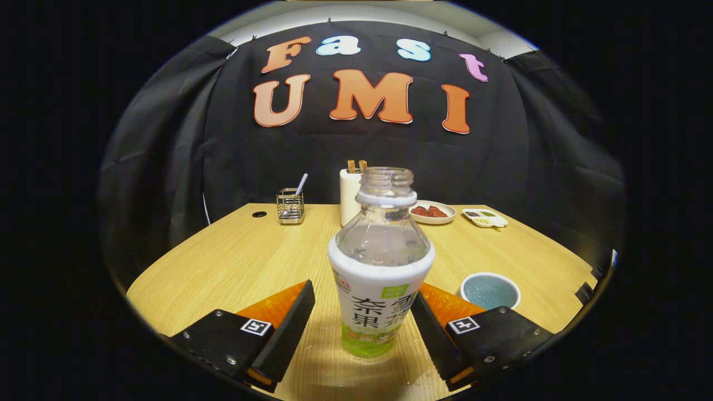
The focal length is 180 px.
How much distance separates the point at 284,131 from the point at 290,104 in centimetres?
14.6

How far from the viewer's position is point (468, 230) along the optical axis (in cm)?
46.2

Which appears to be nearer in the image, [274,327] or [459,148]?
[274,327]

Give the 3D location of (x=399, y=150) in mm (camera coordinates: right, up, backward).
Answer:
(156, 272, -709)

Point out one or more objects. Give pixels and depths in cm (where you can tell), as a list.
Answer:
- small divided dish [485,218]: 52.8 cm
- metal mesh holder [290,206]
- clear uncapped bottle [380,262]
- cup [489,291]
- wooden table [234,262]: 26.3 cm
- white container [350,196]: 44.4 cm

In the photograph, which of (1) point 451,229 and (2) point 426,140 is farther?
(2) point 426,140

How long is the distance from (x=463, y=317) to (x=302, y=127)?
2.605ft

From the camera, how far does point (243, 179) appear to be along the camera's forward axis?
2.355 ft

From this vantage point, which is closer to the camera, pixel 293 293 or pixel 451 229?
pixel 293 293

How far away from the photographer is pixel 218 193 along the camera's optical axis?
729 millimetres

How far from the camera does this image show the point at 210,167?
0.677m

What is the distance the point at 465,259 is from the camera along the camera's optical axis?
0.318m

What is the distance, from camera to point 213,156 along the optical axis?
2.162ft

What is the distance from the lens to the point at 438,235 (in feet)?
1.415

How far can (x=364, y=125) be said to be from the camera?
0.667 m

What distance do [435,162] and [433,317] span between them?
2.541 ft

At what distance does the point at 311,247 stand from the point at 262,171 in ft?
1.851

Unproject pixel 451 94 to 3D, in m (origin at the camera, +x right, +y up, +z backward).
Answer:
(0.432, 0.619, -0.631)
